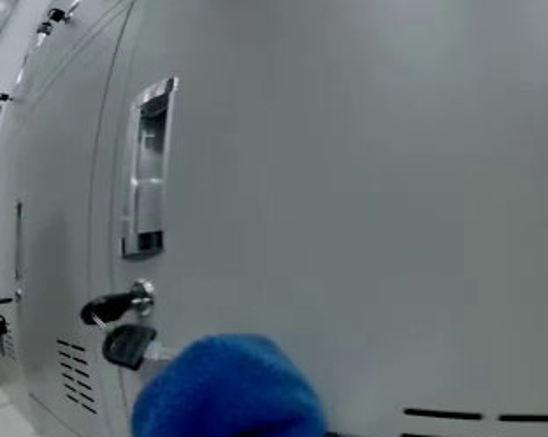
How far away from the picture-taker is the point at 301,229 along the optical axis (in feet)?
0.360

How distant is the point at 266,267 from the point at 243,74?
0.330ft

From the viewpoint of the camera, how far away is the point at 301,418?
0.235 feet

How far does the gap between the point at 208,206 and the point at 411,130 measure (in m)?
0.096

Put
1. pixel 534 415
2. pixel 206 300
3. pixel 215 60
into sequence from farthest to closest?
pixel 215 60, pixel 206 300, pixel 534 415

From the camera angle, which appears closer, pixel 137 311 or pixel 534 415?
pixel 534 415

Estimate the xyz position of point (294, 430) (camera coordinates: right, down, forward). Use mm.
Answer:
(6, 71, 71)

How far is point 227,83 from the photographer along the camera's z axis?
144 mm

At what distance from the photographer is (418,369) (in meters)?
0.079

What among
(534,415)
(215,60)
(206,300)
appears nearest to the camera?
(534,415)

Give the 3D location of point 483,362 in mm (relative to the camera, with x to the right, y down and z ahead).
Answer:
(77, 47, 69)

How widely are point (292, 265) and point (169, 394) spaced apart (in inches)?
2.70

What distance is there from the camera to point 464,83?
0.301 feet

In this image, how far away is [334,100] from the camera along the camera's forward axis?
0.375ft

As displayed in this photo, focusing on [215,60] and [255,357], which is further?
[215,60]

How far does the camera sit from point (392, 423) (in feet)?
0.255

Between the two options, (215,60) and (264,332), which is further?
(215,60)

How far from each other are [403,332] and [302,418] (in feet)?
0.161

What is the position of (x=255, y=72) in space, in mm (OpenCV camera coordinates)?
(-10, -75, 136)

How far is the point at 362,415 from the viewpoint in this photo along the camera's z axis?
3.29 inches

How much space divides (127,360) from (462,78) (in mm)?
208

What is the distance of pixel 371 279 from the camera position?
9.4 cm

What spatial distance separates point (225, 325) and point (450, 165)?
0.117 m
